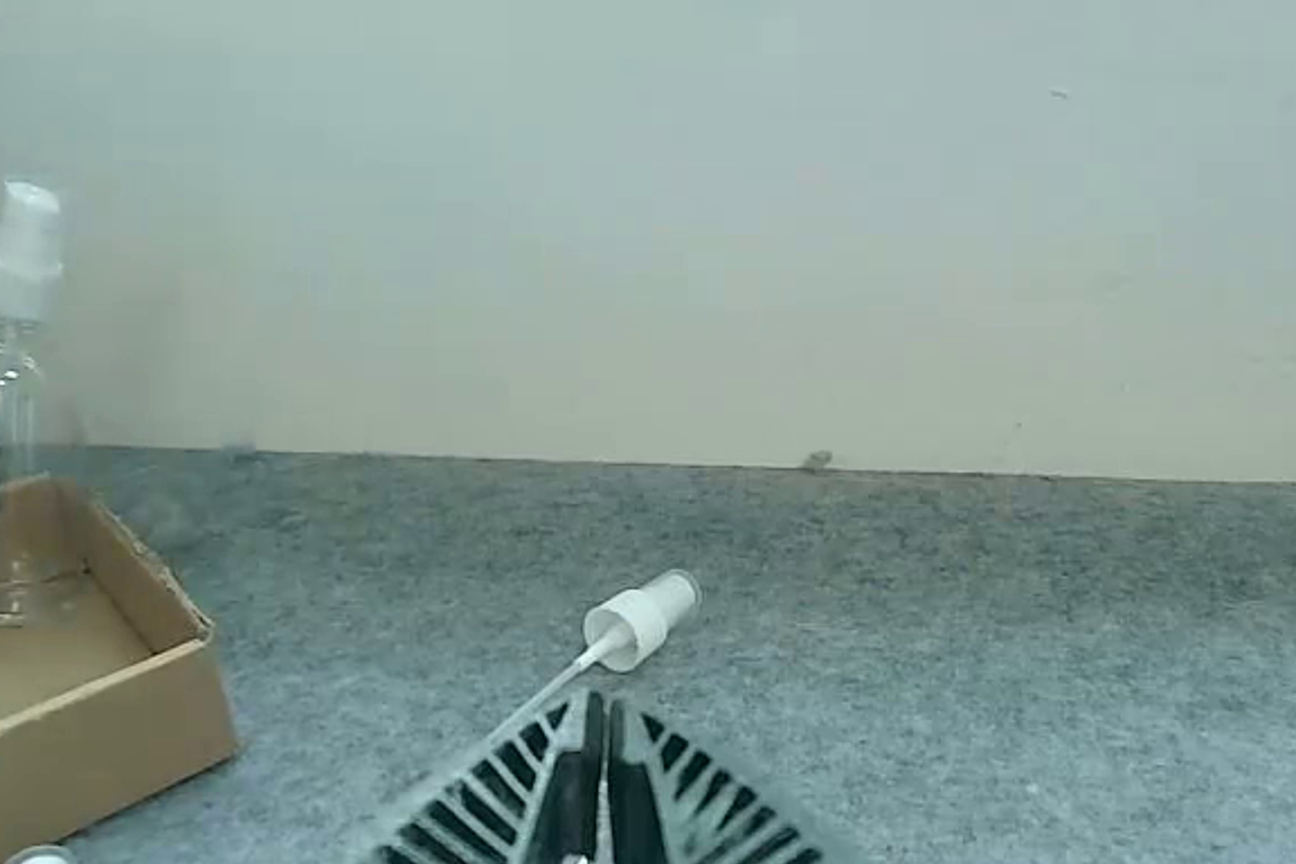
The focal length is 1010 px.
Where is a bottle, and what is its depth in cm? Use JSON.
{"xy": [10, 426], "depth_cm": 32.4}
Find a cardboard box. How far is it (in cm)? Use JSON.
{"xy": [84, 712], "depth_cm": 25.5}
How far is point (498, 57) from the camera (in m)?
0.378
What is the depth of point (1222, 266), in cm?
38.7
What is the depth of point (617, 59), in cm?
37.4
